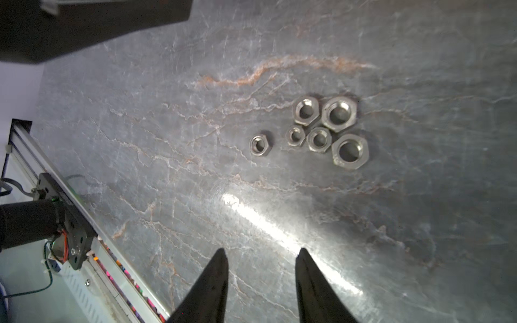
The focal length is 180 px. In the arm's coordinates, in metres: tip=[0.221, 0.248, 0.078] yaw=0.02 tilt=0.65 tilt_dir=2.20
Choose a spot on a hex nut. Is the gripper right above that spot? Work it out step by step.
Hex nut: at (306, 105)
Where the gripper would land: (291, 224)
Offset right in the image ≈ 0.013 m
Offset up in the image ≈ 0.095 m
Image right, in the arm's axes = (cos(yaw), sin(yaw)) = (cos(0.02), sin(0.02)) = (1.000, 0.020)
Image up, in the arm's axes = (-sin(yaw), cos(yaw)) = (-0.020, 1.000)
Move = offset right · image right + offset up · image up = 0.013 · (1.000, 0.020) + 0.095 · (-0.020, 1.000) = (0.011, 0.095) m
Target = tip + move = (0.221, 0.248) + (0.011, 0.095) = (0.232, 0.343) m
Length of the move = √(0.011² + 0.095²) = 0.096 m
Lined up (within 0.02 m)? 0.096 ≥ 0.02, so no
